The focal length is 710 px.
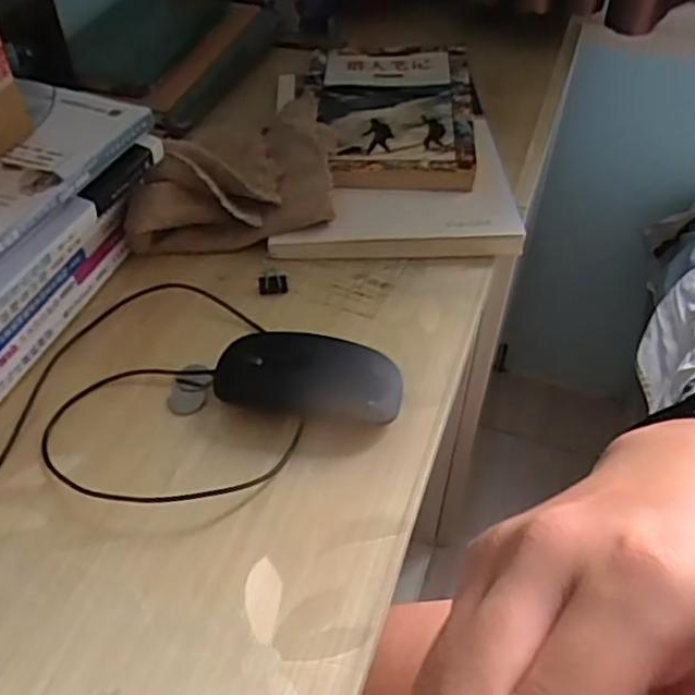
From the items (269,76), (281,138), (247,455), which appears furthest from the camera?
(269,76)

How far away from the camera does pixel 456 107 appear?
632 mm

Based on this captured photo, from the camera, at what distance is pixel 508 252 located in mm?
533

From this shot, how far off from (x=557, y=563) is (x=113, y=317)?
38.0cm

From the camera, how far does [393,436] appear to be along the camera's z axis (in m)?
0.412

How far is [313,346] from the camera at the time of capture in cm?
42.8

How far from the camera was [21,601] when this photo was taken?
0.342 metres

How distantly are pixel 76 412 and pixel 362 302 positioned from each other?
0.201 metres

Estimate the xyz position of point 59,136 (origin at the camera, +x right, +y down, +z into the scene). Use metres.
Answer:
(-0.178, -0.130, 0.438)

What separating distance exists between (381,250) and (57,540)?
29.1 centimetres

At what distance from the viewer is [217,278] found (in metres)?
0.514

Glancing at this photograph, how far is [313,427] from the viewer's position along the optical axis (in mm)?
406

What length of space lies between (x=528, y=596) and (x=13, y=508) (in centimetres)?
30.7

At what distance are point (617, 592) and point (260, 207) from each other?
413 millimetres

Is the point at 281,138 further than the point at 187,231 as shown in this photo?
Yes

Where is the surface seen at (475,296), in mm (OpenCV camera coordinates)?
(91, -36, 500)

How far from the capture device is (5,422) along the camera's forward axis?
0.422 meters

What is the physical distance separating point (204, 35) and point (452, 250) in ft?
1.366

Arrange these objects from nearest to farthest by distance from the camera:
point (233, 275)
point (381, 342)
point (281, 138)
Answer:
point (381, 342)
point (233, 275)
point (281, 138)

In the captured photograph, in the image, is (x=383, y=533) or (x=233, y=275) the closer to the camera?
(x=383, y=533)

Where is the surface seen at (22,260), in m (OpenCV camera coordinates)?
(-0.176, -0.047, 0.384)

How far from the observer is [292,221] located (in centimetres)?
51.2
